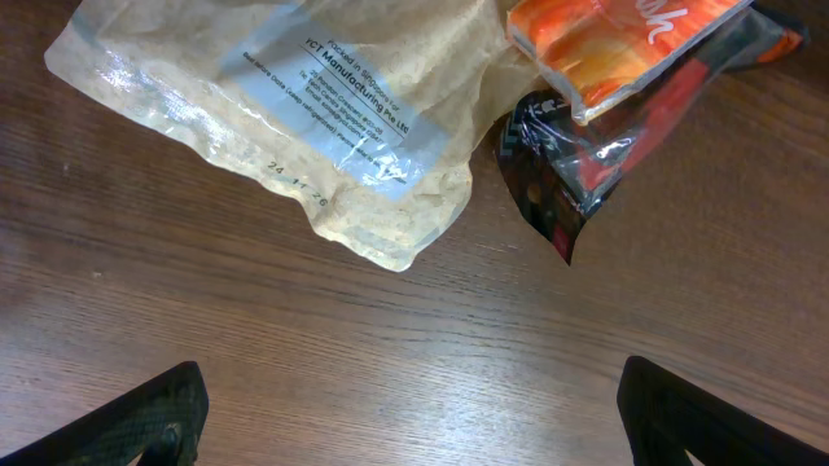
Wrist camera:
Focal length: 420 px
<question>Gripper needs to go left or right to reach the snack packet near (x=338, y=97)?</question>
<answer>left</answer>
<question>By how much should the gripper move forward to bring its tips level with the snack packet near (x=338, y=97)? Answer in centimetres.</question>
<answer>about 7.0 cm</answer>
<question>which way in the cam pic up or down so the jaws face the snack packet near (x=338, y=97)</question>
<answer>up</answer>
